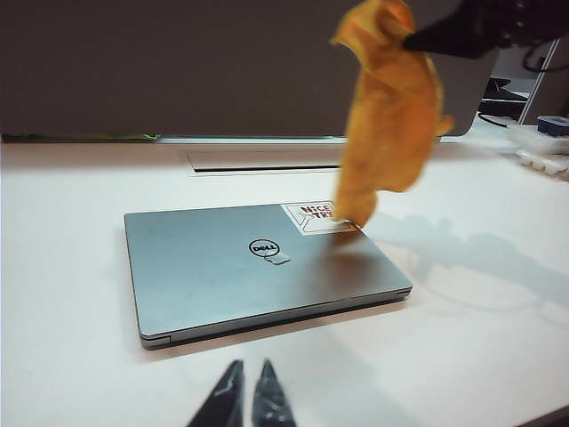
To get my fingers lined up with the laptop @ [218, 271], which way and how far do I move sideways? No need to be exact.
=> Left: 0.08 m.
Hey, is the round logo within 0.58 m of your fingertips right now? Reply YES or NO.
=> YES.
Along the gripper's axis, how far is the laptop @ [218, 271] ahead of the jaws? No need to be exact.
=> ~0.31 m.
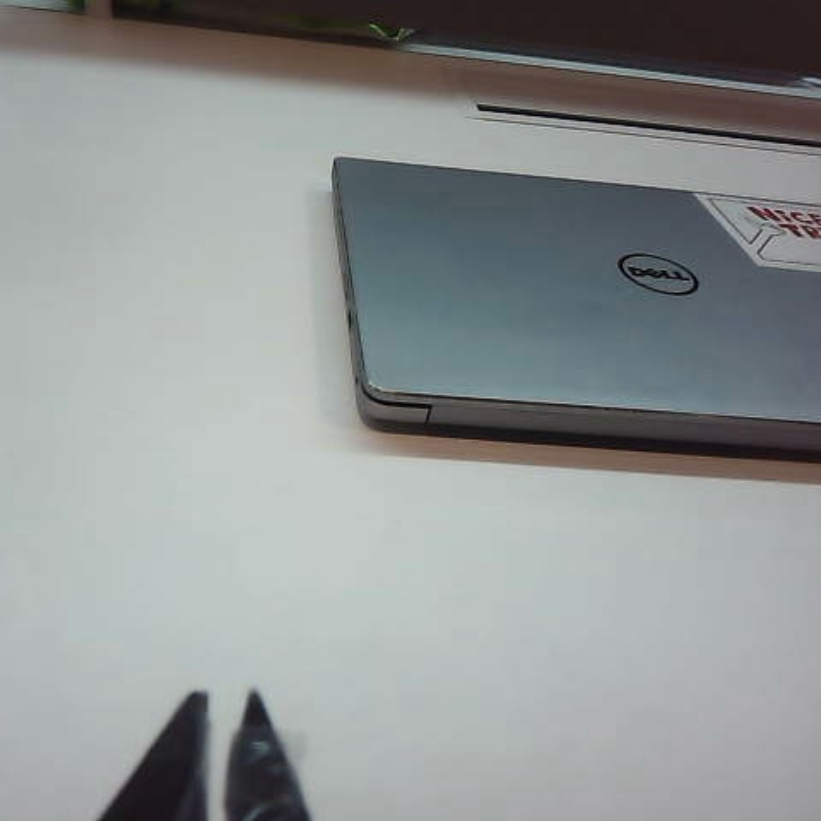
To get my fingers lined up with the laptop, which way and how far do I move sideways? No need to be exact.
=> Right: 0.12 m.
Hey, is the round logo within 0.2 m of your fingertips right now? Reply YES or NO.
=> NO.
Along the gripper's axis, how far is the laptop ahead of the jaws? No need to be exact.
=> ~0.28 m.
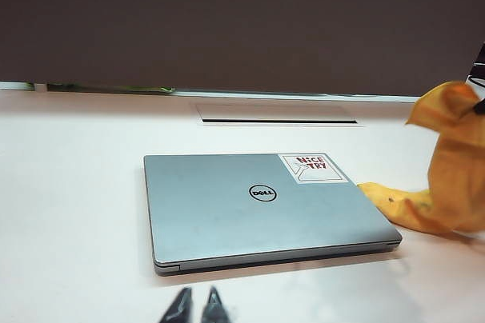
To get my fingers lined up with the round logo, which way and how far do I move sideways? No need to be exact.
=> Right: 0.04 m.
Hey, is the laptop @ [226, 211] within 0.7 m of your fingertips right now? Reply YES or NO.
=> YES.
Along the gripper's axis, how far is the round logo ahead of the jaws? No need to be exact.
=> ~0.37 m.
